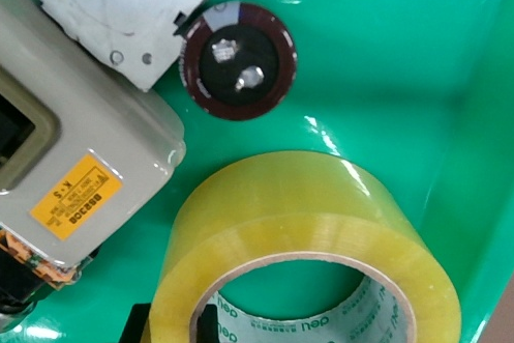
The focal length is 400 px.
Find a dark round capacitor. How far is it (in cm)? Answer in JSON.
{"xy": [238, 61], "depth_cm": 10.1}
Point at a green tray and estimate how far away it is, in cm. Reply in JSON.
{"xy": [413, 47], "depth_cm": 14.2}
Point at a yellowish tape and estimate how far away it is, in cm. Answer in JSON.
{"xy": [310, 233], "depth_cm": 12.0}
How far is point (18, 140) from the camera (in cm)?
11.6
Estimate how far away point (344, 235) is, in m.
0.120
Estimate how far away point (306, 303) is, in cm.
19.5
